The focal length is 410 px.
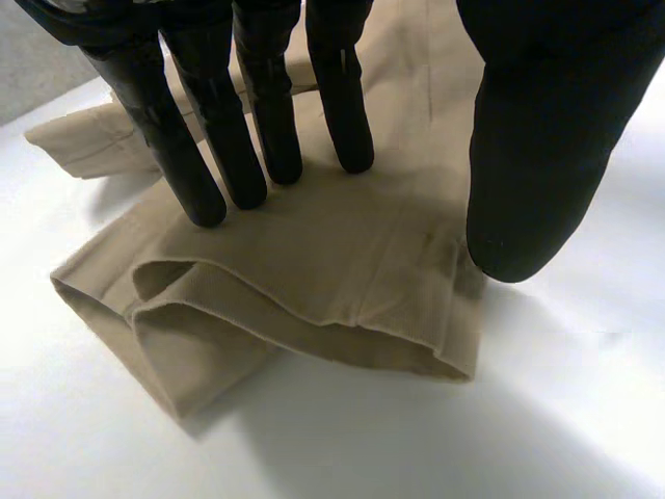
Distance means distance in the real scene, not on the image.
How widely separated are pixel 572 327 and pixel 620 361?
0.72 inches

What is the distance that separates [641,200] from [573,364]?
10.3cm

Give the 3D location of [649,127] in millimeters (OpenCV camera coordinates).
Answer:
(181, -72, 231)

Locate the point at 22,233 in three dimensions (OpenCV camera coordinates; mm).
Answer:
(-209, -13, 271)

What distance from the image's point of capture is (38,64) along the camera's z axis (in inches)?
23.60

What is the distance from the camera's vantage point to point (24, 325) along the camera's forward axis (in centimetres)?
19.7

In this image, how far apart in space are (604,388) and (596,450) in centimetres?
2.2

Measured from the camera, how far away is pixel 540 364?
0.146 metres

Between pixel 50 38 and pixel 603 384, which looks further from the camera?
pixel 50 38

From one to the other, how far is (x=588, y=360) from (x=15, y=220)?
353 millimetres

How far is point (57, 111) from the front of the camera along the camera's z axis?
563 mm

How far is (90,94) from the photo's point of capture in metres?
0.581

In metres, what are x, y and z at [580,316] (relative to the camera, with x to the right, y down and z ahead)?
(0.095, 0.025, 0.157)

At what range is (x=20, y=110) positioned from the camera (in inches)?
23.89

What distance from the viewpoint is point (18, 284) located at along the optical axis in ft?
0.741

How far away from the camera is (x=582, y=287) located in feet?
0.542

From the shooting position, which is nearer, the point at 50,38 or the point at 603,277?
the point at 603,277

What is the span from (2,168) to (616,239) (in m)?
0.517

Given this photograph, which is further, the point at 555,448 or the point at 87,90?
the point at 87,90

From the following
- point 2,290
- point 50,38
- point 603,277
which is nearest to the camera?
point 603,277

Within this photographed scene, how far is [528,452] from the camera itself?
5.03 inches

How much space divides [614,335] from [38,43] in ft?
2.523

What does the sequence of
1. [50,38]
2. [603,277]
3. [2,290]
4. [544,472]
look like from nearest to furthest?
1. [544,472]
2. [603,277]
3. [2,290]
4. [50,38]
